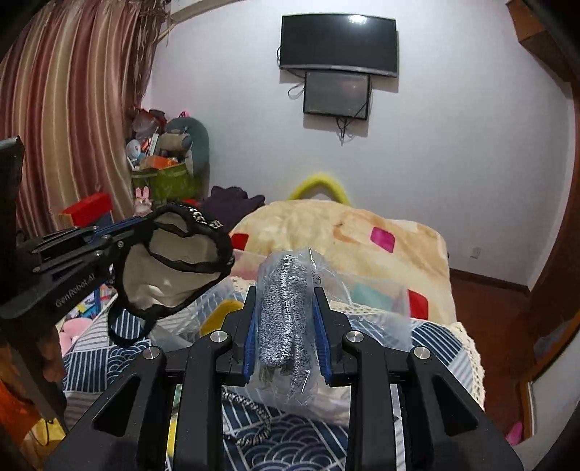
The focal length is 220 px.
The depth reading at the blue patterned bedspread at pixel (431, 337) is 22.0 cm.
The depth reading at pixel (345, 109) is 111.5 cm.
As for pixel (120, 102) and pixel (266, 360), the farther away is pixel (120, 102).
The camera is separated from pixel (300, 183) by 151.1 cm.
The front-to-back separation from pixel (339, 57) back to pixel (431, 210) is 30.0 cm.
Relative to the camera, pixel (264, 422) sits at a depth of 15.7 cm.
